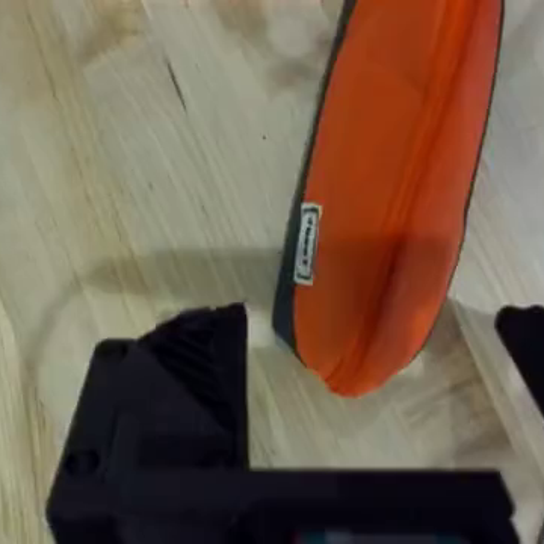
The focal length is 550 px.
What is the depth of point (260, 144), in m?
0.30
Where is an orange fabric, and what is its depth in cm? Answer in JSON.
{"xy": [411, 77], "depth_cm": 20.3}
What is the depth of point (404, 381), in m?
0.29
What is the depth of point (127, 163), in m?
0.31
